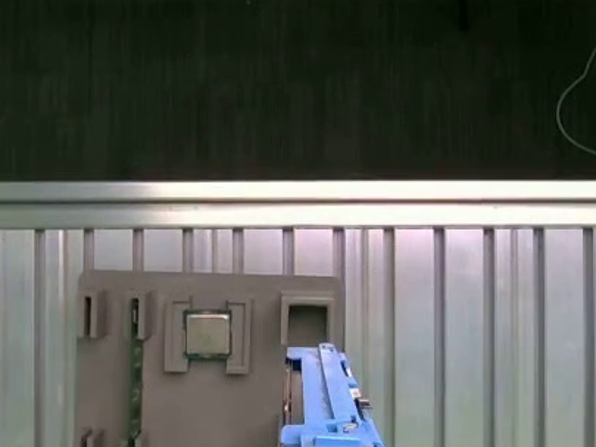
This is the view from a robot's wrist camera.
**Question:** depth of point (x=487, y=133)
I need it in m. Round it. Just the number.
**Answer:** 1.29

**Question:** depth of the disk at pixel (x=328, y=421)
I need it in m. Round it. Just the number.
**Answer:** 0.16

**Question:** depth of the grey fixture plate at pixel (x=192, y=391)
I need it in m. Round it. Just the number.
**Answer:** 0.45

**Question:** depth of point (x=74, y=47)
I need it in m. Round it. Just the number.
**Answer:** 1.29

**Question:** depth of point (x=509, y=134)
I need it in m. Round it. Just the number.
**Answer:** 1.29

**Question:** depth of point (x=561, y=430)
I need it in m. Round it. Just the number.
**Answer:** 0.46

